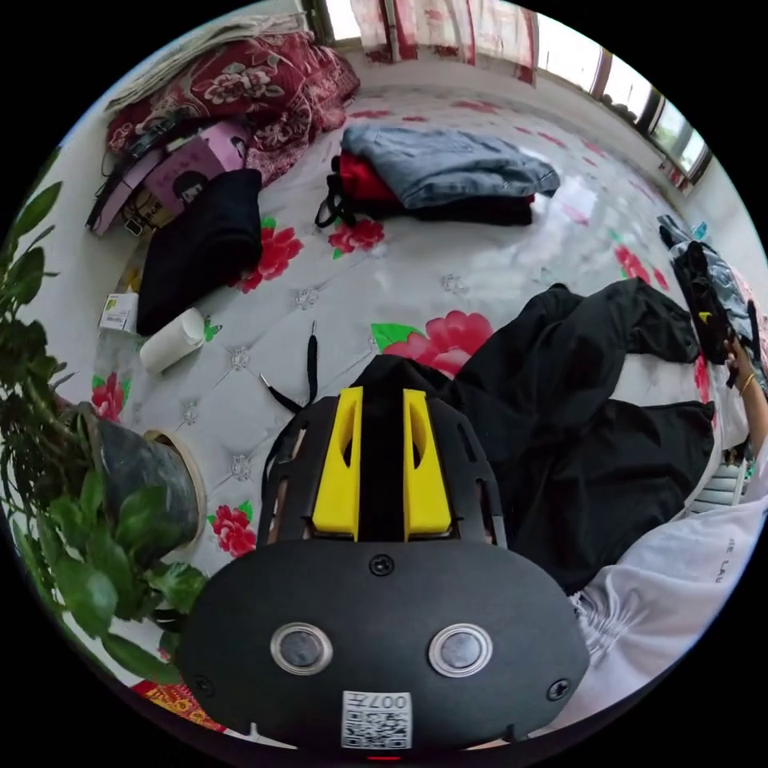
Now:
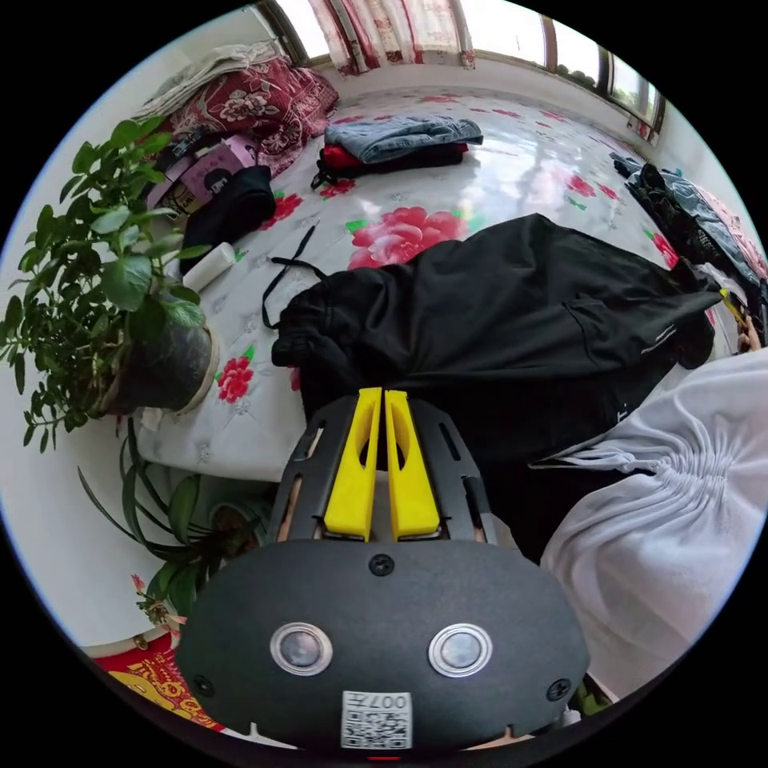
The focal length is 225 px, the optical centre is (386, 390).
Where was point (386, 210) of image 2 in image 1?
[436, 311]
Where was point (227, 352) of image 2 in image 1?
[215, 492]
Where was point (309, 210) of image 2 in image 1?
[312, 271]
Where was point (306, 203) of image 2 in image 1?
[308, 254]
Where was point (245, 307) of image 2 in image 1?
[228, 436]
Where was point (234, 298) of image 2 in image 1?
[209, 411]
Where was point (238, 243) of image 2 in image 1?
[208, 305]
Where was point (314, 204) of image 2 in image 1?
[320, 260]
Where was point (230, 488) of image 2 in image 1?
hidden
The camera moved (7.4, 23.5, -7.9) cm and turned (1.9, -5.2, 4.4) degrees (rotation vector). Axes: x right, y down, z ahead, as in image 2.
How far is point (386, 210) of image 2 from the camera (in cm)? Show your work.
Match in image 1: (436, 311)
Lens distortion: too large to triangulate
Depth by eye ≈ 33.3 cm
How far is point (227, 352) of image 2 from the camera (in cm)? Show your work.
Match in image 1: (215, 492)
Lens distortion: too large to triangulate
Depth by eye ≈ 33.4 cm
